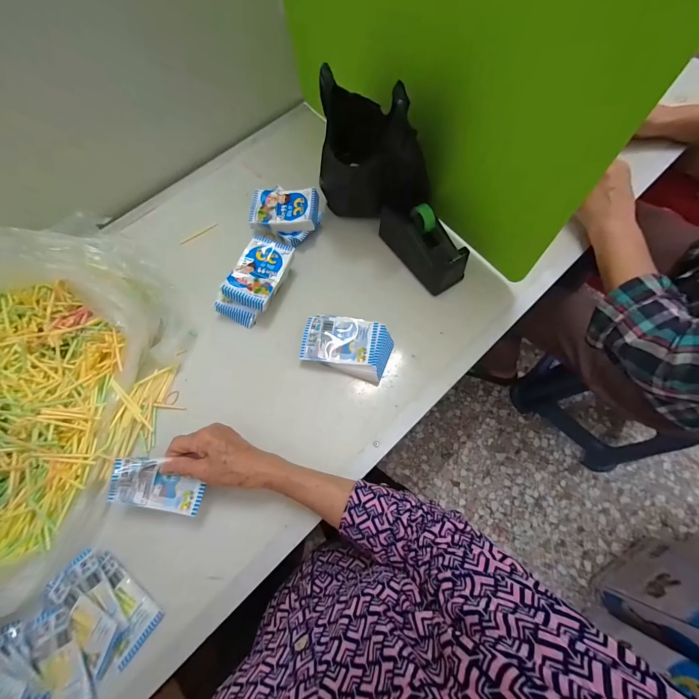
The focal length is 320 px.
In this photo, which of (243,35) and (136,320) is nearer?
(136,320)

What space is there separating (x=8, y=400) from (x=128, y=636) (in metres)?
0.31

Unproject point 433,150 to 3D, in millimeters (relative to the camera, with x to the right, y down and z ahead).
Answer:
(188, -448, 715)

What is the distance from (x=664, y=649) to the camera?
2.175ft

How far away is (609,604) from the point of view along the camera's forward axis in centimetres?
82.8

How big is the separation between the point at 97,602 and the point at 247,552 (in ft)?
0.54

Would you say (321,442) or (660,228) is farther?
(660,228)

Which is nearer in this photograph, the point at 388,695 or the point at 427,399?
the point at 388,695

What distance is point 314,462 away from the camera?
421mm

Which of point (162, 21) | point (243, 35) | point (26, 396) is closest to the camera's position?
point (26, 396)

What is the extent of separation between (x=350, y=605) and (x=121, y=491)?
0.28 metres

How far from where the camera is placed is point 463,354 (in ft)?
1.51

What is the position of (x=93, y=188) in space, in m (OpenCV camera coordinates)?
(-0.458, -0.288, 0.569)

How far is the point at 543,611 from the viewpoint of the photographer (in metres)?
0.21

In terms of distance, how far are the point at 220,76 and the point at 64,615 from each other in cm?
77.6

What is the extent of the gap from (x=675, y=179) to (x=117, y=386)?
1319 millimetres

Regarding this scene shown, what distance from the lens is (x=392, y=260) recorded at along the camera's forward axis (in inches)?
20.83

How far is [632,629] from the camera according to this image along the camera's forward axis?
2.431ft

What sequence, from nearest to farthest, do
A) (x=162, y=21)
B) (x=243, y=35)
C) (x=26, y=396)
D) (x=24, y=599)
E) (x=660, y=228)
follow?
1. (x=24, y=599)
2. (x=26, y=396)
3. (x=162, y=21)
4. (x=243, y=35)
5. (x=660, y=228)

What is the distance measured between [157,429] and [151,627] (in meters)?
0.22

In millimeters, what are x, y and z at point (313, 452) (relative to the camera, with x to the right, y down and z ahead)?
(-48, 138, 425)

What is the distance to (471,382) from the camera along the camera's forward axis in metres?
1.11

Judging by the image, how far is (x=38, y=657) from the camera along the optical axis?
33.7 centimetres
